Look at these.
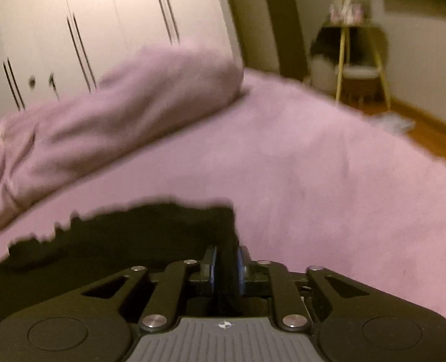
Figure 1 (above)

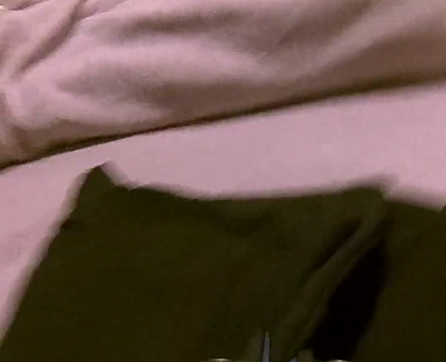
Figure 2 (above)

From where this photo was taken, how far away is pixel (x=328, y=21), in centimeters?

42.5

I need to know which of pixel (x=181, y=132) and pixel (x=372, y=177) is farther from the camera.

pixel (x=181, y=132)

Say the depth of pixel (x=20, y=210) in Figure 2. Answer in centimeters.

41.6

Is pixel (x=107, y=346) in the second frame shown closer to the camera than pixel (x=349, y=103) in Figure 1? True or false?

True

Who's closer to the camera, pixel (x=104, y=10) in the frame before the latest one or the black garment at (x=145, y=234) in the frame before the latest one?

black garment at (x=145, y=234) in the frame before the latest one

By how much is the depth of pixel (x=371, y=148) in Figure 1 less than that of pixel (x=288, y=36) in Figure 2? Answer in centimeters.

18.4

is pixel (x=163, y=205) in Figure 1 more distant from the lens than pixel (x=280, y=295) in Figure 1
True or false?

True

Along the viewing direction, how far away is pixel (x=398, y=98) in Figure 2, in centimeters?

41.6

